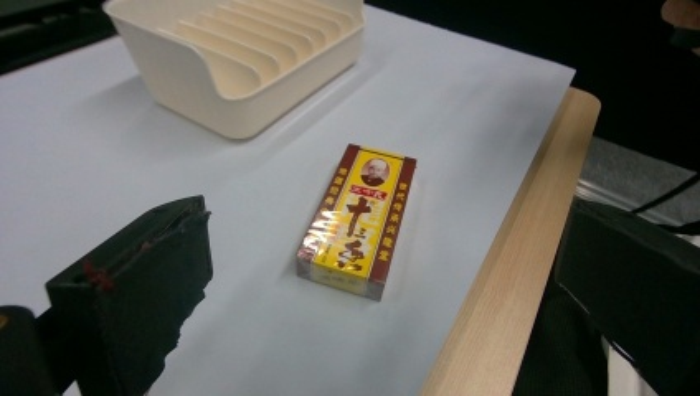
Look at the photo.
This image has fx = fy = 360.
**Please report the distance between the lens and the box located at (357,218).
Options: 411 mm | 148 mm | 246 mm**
246 mm

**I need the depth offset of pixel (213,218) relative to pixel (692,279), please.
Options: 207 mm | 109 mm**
207 mm

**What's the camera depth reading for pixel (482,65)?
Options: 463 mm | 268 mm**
463 mm

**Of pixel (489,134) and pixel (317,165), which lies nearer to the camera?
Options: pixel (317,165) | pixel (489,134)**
pixel (317,165)

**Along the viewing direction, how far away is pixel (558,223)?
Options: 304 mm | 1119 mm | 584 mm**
304 mm

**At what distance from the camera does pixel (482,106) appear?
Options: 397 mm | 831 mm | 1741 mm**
397 mm

